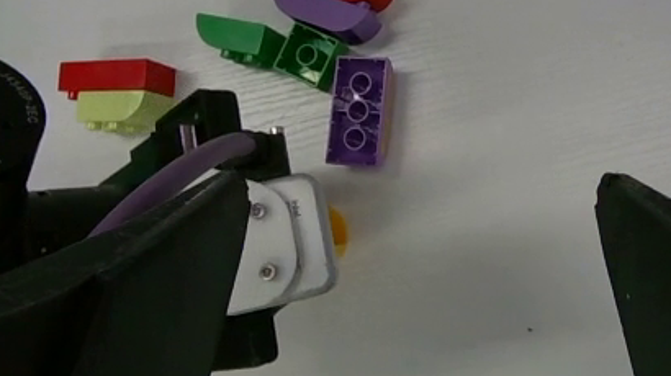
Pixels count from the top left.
width across the purple brick	3.3 cm
the purple brick real-world length	6.3 cm
